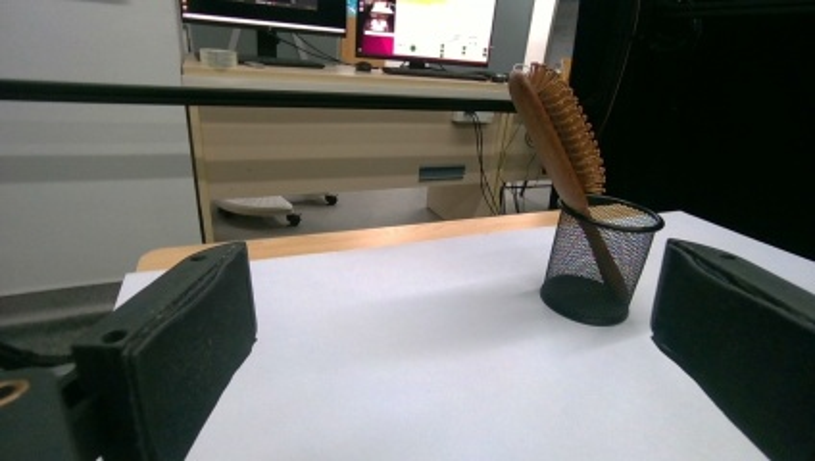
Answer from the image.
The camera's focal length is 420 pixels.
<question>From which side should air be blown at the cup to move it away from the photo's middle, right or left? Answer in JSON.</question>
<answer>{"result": "left"}</answer>
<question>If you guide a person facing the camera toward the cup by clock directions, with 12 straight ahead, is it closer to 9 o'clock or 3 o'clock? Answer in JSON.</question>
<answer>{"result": "9 o'clock"}</answer>
